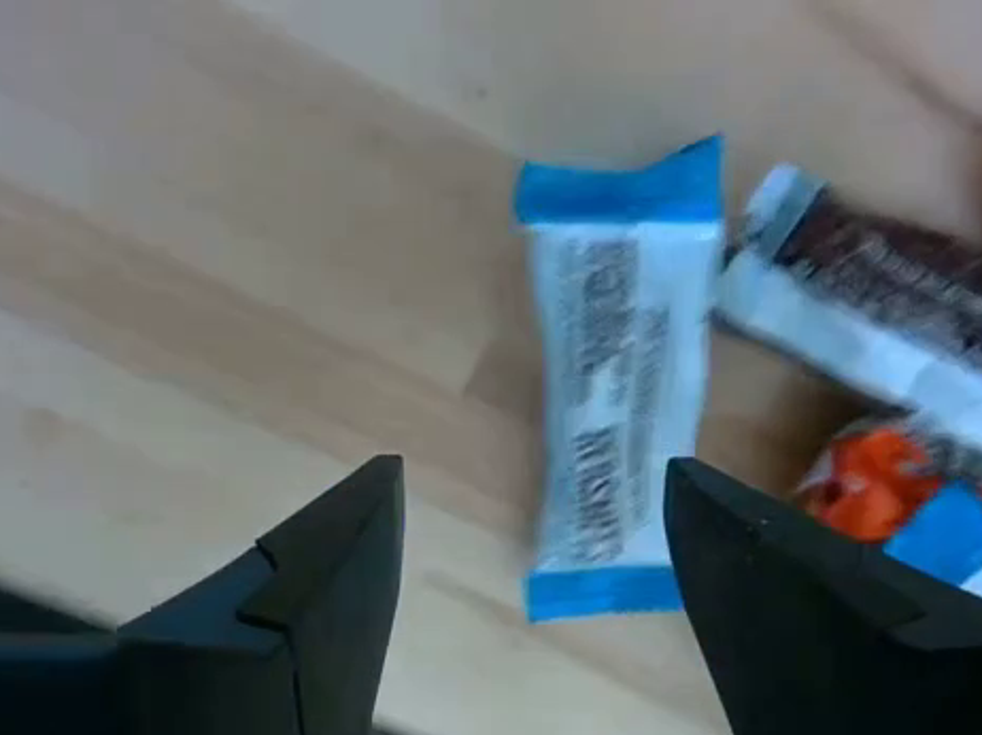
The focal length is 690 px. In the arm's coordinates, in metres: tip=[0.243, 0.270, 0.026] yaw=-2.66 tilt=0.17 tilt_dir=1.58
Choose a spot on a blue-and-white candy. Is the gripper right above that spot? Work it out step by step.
Blue-and-white candy: pixel (608, 436)
Spot straight below the gripper: (555, 430)
Offset right in the picture ≈ 0.009 m
Offset up in the picture ≈ 0.000 m
Picture right, in the arm's axes = (cos(yaw), sin(yaw)) = (cos(-2.66), sin(-2.66)) = (-0.886, -0.463)
Picture up, in the arm's axes = (-sin(yaw), cos(yaw)) = (0.463, -0.886)
Move = offset right · picture right + offset up · picture up = 0.009 · (-0.886, -0.463) + 0.000 · (0.463, -0.886) = (-0.008, -0.004) m
Goal = tip + move = (0.243, 0.270) + (-0.008, -0.004) = (0.235, 0.266) m
Distance to move = √((-0.008)² + (-0.004)²) = 0.009 m
Lined up (within 0.02 m)? 0.009 < 0.02, so yes
